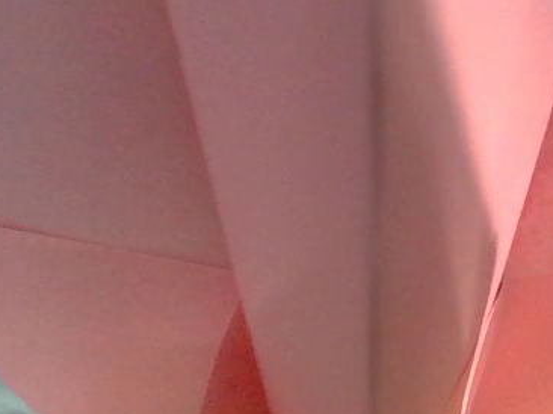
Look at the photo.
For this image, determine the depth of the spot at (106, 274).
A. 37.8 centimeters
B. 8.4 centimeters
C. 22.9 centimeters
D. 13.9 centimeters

B. 8.4 centimeters

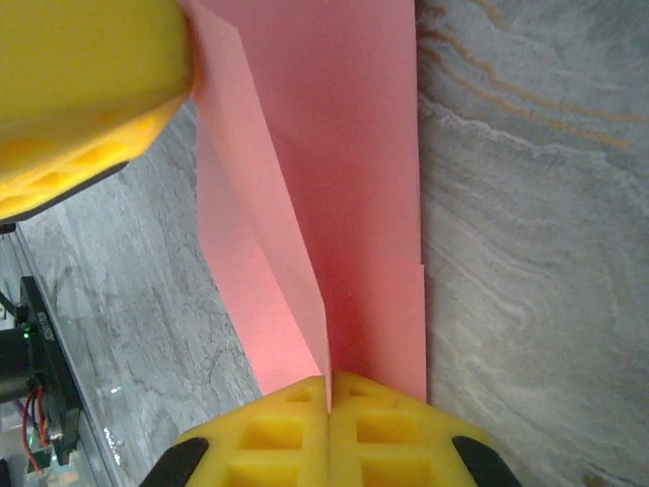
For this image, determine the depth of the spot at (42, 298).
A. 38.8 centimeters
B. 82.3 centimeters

A. 38.8 centimeters

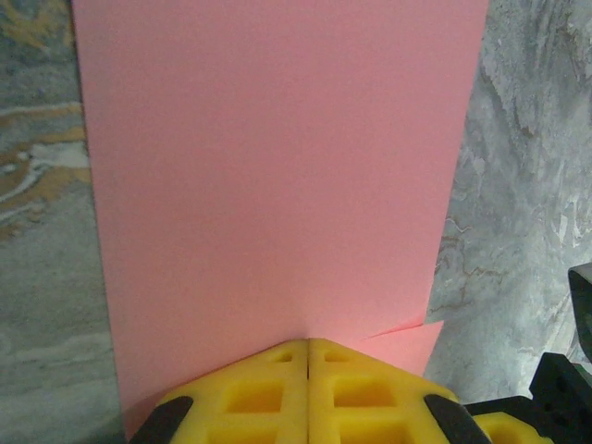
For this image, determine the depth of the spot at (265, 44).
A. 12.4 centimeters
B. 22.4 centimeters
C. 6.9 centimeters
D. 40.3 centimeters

C. 6.9 centimeters

